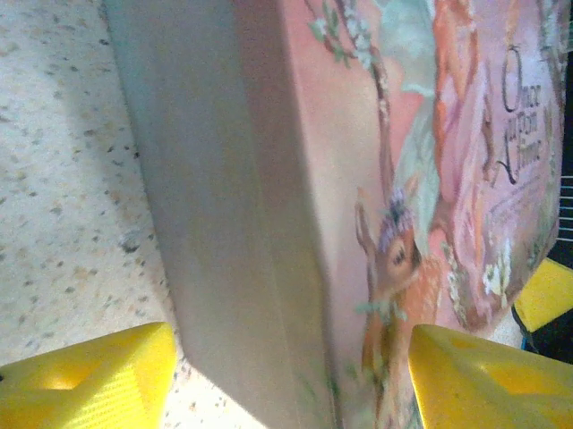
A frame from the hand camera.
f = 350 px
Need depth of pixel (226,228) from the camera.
8.9 centimetres
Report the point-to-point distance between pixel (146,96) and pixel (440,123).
8.8 centimetres
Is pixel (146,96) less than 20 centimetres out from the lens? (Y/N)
Y
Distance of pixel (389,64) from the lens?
7.7 centimetres
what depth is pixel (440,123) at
9.8 centimetres
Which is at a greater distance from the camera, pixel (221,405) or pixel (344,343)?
pixel (221,405)
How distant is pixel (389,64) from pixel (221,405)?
15.8 centimetres
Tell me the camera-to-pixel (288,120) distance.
6.2 centimetres
